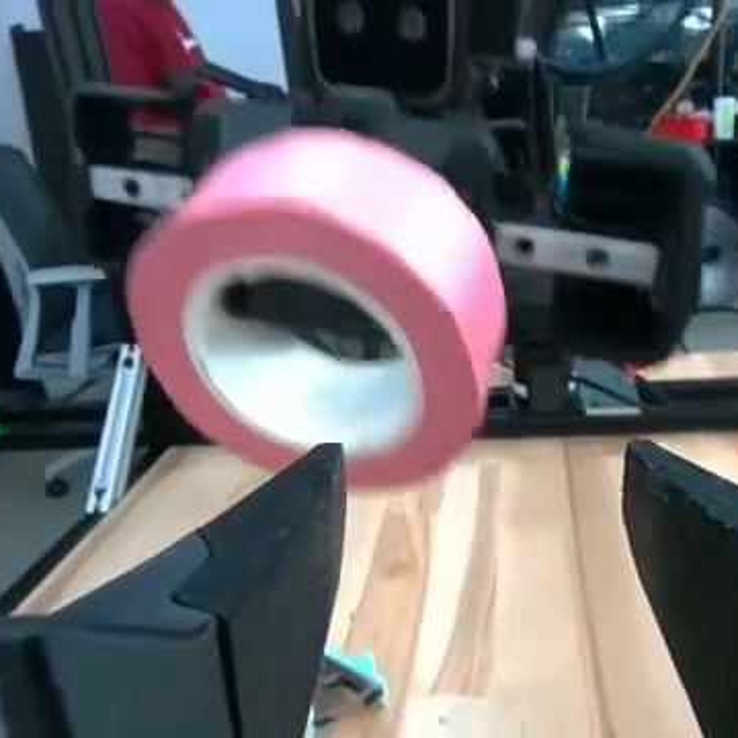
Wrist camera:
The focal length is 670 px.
Q: Determine if the pink tape roll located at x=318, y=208 is positioned left of the end effector. True or false?
A: true
Q: How far away from the viewer does the pink tape roll sit in centimeters? Digits only.
A: 9.3
Q: In the camera on the hand, the pink tape roll is how much up or down from the gripper center line in centimeters? Digits only. Count down as positive.
A: -4.4
